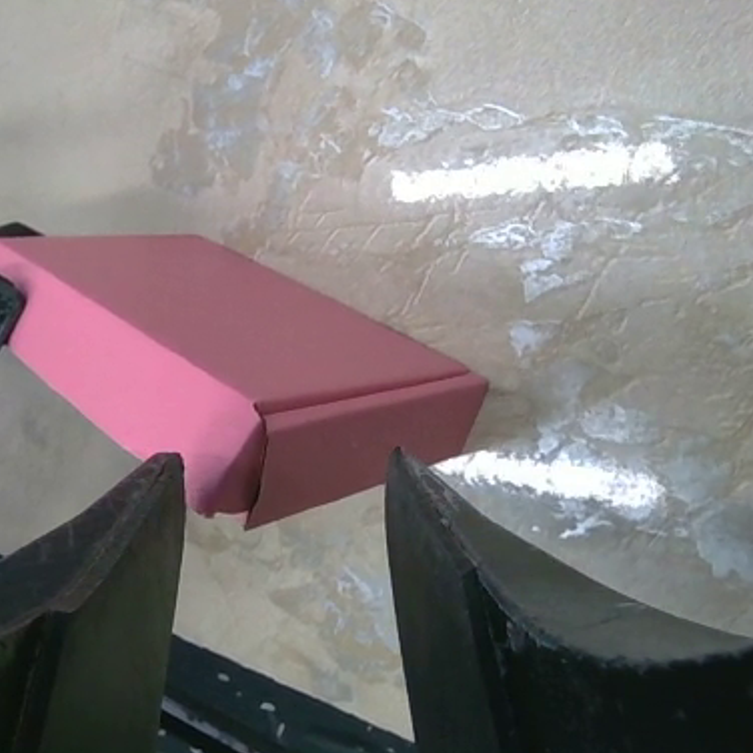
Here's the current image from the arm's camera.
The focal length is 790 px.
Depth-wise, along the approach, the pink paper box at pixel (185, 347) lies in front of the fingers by 3.5 cm.
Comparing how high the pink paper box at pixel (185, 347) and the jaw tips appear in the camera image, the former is higher.
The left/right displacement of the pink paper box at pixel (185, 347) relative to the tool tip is 2.2 cm left.
